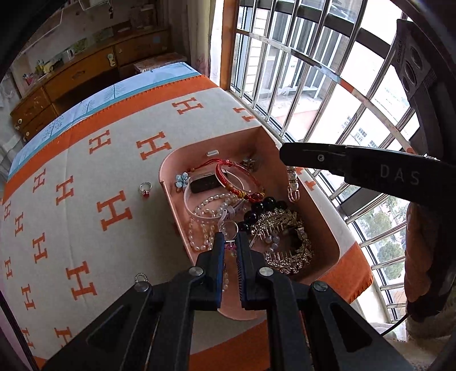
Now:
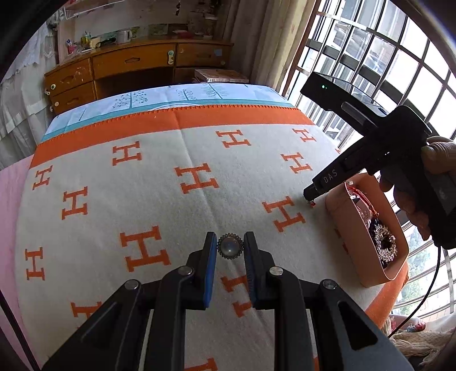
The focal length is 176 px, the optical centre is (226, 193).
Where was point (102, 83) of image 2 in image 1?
[60, 102]
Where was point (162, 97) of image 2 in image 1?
[71, 117]
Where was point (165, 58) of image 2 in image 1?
[107, 62]
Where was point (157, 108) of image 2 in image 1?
[63, 131]
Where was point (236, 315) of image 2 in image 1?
[74, 298]
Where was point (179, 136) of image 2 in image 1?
[65, 155]
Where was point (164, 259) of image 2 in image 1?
[46, 254]
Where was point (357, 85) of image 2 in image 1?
[298, 28]
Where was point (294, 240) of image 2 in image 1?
[115, 239]
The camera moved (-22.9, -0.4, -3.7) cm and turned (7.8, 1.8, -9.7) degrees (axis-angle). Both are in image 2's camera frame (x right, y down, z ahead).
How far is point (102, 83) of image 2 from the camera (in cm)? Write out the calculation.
Match in image 1: (60, 102)
Lens distortion: too large to triangulate
Depth by eye ≈ 70.2 cm
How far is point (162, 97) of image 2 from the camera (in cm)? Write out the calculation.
Match in image 1: (71, 117)
Lens distortion: too large to triangulate
Depth by eye ≈ 33.6 cm
